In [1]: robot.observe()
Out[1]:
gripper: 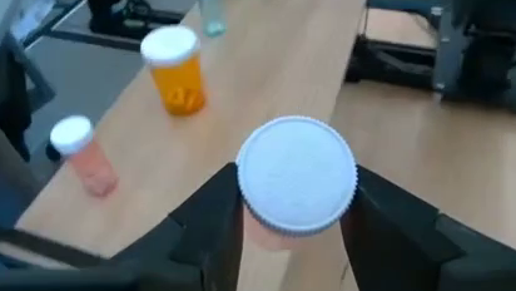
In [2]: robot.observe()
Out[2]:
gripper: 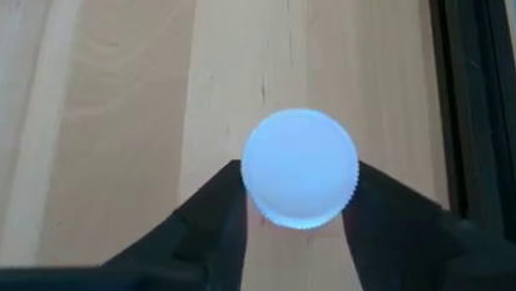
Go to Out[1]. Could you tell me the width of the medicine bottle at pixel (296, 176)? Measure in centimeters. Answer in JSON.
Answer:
{"value_cm": 2.5}
